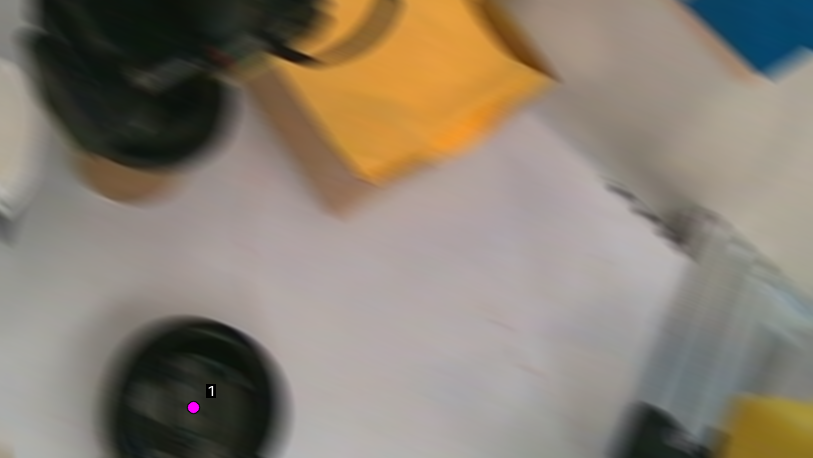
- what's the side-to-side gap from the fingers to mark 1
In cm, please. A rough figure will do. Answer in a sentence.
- To line the gripper up with mark 1, it needs to move 9 cm to the left.
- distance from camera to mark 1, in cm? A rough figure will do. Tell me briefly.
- The camera sees mark 1 at a depth of 38 cm.
